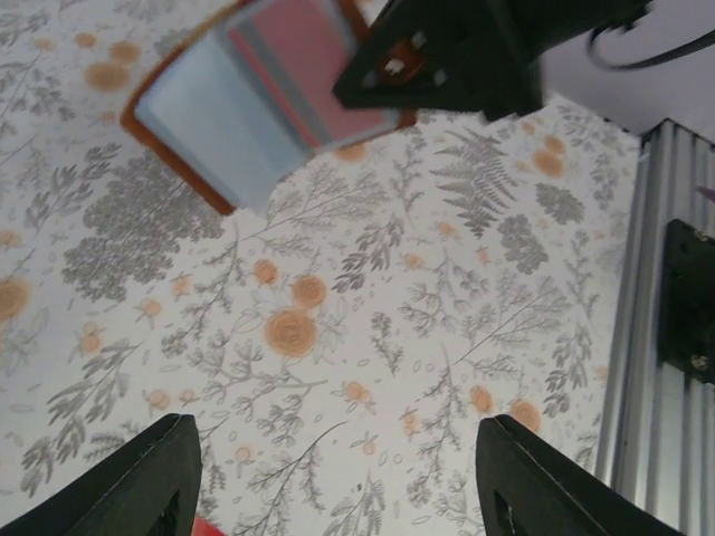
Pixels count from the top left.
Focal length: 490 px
pixel (298, 190) distance to camera: 44.6 cm.
range the card holder near (191, 118) to the red credit card near (296, 50): 7.1 cm.
the red credit card near (296, 50) depth value: 25.7 cm.
the card holder near (191, 118) observed depth: 27.1 cm.
true distance pixel (351, 452) to pixel (269, 159): 21.0 cm.
